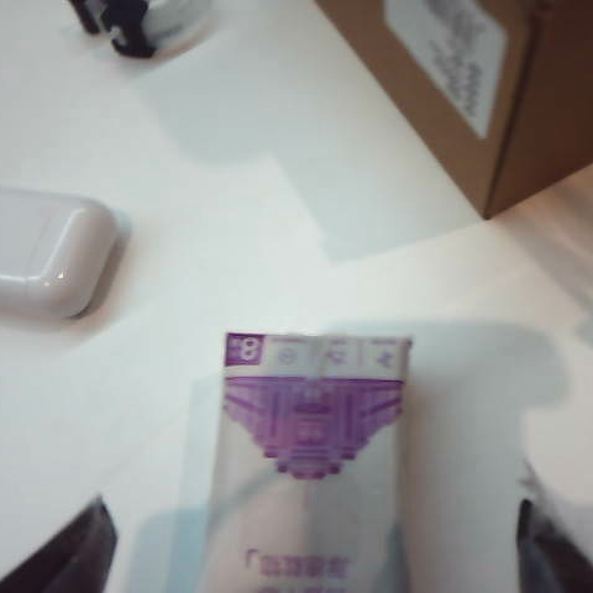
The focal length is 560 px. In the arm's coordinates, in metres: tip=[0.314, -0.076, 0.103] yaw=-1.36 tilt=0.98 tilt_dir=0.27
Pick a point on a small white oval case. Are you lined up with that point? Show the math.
Small white oval case: at (36, 253)
Where the gripper would land, going straight down: (342, 539)
Offset right in the image ~ -0.103 m
Offset up in the image ~ 0.084 m
Image right, in the arm's axes = (cos(yaw), sin(yaw)) = (cos(-1.36), sin(-1.36)) = (0.209, -0.978)
Image up, in the arm's axes = (-sin(yaw), cos(yaw)) = (0.978, 0.209)
Move = offset right * image right + offset up * image up = -0.103 * (0.209, -0.978) + 0.084 * (0.978, 0.209) = (0.061, 0.118) m
New position = tip + move = (0.314, -0.076) + (0.061, 0.118) = (0.375, 0.042) m
Length of the move = sqrt(0.061**2 + 0.118**2) = 0.133 m
Lined up (within 0.02 m)? 0.133 >= 0.02, so no
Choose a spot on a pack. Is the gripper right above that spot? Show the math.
Pack: at (314, 458)
Where the gripper would land, going straight down: (342, 539)
Offset right in the image ~ -0.007 m
Offset up in the image ~ 0.018 m
Image right, in the arm's axes = (cos(yaw), sin(yaw)) = (cos(-1.36), sin(-1.36)) = (0.209, -0.978)
Image up, in the arm's axes = (-sin(yaw), cos(yaw)) = (0.978, 0.209)
Move = offset right * image right + offset up * image up = -0.007 * (0.209, -0.978) + 0.018 * (0.978, 0.209) = (0.016, 0.011) m
New position = tip + move = (0.314, -0.076) + (0.016, 0.011) = (0.330, -0.065) m
Length of the move = sqrt(0.016**2 + 0.011**2) = 0.019 m
Lined up (within 0.02 m)? 0.019 < 0.02, so yes
